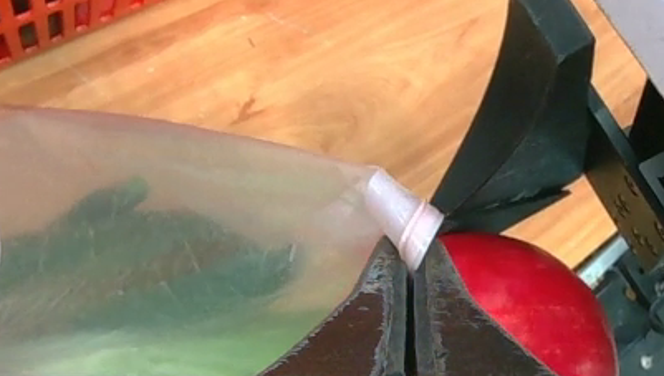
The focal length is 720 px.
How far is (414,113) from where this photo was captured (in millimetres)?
477

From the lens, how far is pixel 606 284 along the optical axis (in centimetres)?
49.1

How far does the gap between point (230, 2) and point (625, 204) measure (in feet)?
1.055

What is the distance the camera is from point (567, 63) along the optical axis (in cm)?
14.9

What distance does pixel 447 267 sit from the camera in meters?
0.125

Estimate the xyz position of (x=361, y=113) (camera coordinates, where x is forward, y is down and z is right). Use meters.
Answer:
(0.465, -0.049, 0.021)

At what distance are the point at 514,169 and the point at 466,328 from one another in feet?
0.325

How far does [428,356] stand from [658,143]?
0.122 m

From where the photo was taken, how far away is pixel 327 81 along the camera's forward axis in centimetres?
46.3

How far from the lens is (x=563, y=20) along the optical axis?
14.8 centimetres

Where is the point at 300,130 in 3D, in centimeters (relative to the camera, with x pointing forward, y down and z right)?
(45.0, -3.6, -1.8)

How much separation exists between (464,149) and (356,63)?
0.949ft

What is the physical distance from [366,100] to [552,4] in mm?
320

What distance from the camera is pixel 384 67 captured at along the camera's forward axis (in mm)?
479

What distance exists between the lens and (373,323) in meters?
0.099

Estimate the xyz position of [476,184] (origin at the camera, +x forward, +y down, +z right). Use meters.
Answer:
(0.189, -0.001, 0.039)

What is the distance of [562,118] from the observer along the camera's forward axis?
0.173 meters
